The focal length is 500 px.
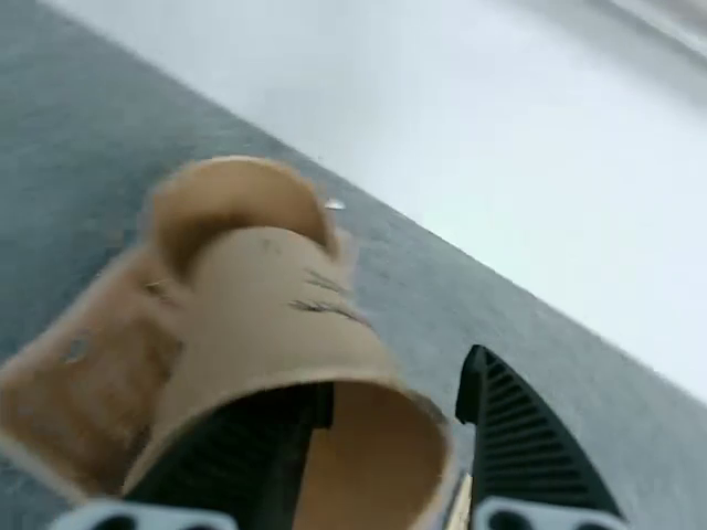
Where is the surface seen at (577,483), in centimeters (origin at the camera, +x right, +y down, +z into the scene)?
(3.4, 3.6, 8.2)

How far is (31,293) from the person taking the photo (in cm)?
33.1

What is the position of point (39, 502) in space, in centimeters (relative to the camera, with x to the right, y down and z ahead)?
(-18.2, 13.2, 27.5)

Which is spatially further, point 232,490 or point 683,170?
point 683,170

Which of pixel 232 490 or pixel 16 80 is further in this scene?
pixel 16 80

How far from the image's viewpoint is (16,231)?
0.351 meters

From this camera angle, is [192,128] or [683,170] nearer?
[683,170]

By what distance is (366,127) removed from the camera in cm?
40.3

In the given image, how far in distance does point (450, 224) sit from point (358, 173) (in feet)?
0.306

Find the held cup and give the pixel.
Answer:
(277,320)

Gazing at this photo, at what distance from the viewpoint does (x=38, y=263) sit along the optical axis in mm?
343

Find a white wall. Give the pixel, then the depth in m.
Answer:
(497,145), 0.359 m

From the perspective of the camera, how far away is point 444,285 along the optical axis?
0.428 meters

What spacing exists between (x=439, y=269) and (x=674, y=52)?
0.749ft

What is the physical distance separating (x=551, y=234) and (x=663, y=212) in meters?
0.079

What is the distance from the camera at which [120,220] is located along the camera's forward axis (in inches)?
14.84

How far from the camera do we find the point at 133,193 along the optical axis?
0.391 metres

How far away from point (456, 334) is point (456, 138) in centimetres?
15.5

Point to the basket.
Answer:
[227, 199]

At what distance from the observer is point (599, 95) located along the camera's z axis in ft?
0.994
